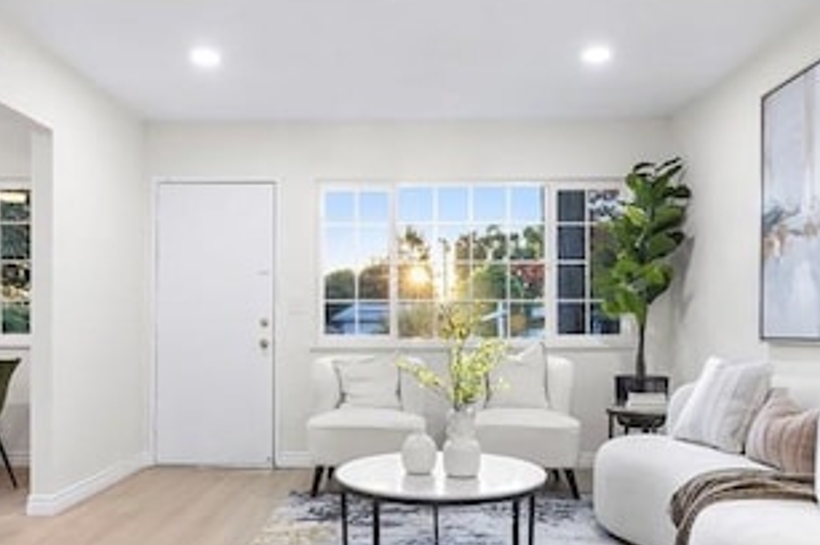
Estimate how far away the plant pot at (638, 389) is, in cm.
538.5
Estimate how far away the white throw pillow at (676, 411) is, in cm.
428.5
